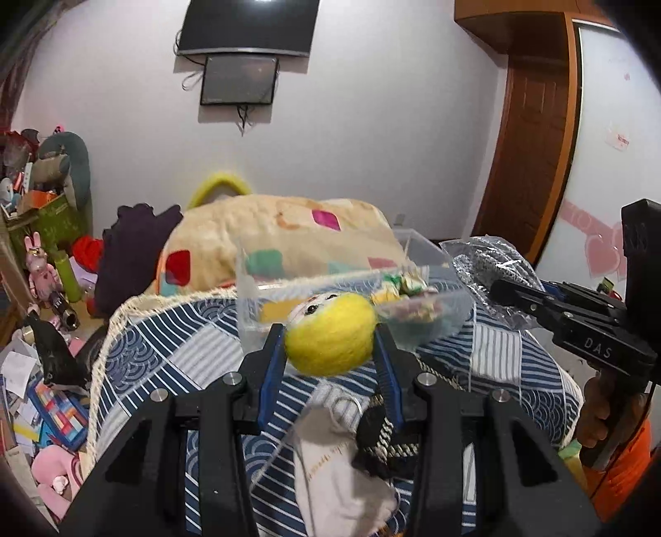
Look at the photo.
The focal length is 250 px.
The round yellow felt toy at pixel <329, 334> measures 4 centimeters across.
